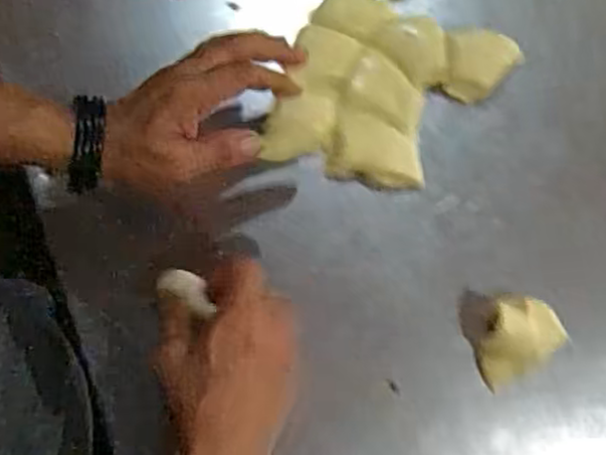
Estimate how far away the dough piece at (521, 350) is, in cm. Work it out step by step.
Edge pixels: (478, 368), (559, 319)
Physical size ≈ 6.6 cm
Apparent size = √((559 − 478)² + (368 − 319)²) = 95 px
Focal length ≈ 710 px
Depth = focal length × physical size / apparent size = 710 × 6.6 / 95 = 49.3 cm
